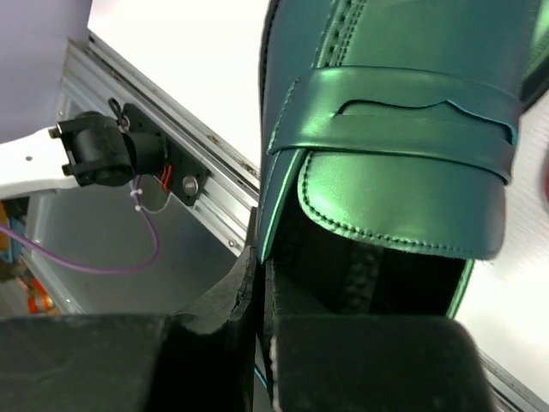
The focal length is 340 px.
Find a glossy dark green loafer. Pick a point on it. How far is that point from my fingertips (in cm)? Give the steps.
Where the fingertips would meet: at (264, 252), depth: about 14.9 cm
Glossy dark green loafer: at (391, 106), depth: about 10.4 cm
Ahead = object depth - fingertip depth = 10.4 - 14.9 = -4.5 cm
Right of the fingertips: about 4.1 cm
Down from the fingertips: about -5.0 cm
Straight-line distance = sqrt(ahead^2 + right^2 + down^2) = sqrt((-4.5)^2 + 4.1^2 + (-5.0)^2) = 7.9 cm
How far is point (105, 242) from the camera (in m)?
0.684
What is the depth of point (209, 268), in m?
0.525
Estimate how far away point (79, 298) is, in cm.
79.8
